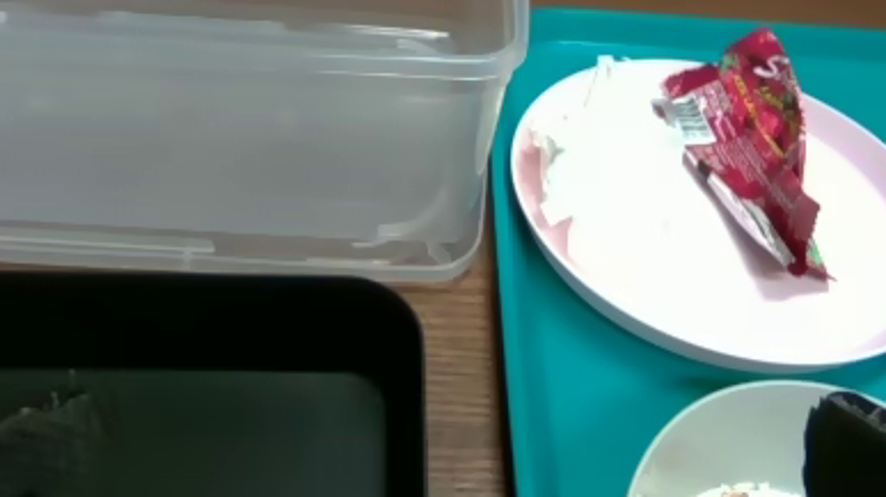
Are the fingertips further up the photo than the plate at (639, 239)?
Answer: Nope.
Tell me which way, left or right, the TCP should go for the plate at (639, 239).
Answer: right
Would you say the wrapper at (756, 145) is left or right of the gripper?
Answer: right
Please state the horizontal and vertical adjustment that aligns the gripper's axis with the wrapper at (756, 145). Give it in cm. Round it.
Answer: right: 14, down: 7
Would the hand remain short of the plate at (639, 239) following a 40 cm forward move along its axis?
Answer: Nope.
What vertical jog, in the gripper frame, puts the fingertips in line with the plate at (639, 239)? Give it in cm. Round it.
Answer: down: 10
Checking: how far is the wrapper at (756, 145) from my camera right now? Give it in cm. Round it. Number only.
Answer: 34
